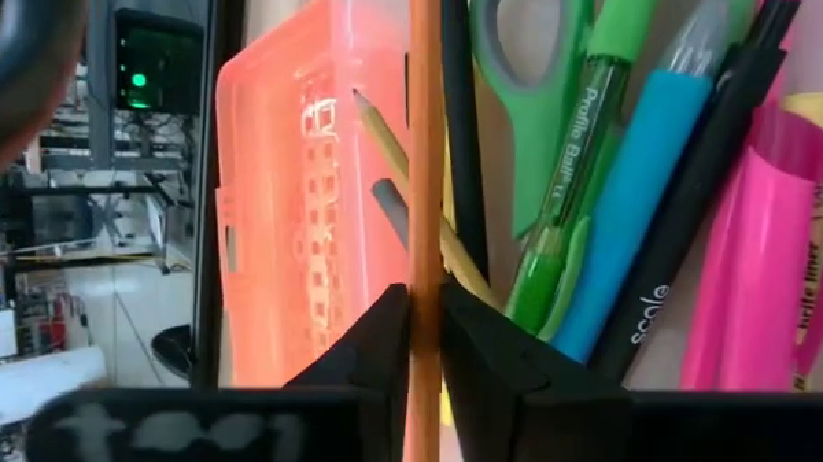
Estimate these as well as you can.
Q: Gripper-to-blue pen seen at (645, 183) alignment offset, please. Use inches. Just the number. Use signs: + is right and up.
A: +1.9, +1.2
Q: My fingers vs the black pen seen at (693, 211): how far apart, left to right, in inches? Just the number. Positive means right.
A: +2.3
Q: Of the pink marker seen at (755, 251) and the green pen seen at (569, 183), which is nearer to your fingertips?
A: green pen
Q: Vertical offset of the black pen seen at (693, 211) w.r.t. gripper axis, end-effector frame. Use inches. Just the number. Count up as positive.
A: +1.0
